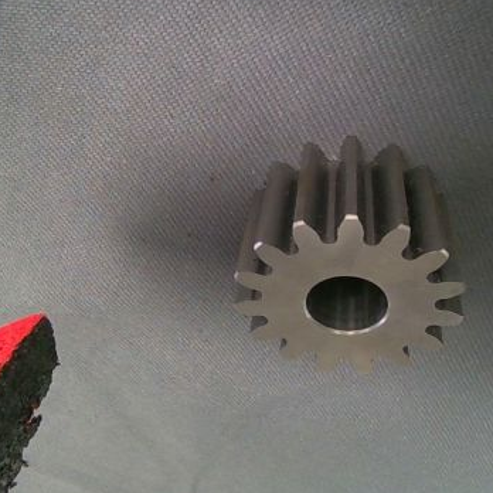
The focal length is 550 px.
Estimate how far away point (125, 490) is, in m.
0.208
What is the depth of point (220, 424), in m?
0.173
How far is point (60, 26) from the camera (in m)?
0.099
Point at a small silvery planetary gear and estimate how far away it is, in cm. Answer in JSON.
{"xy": [346, 241], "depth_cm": 9.0}
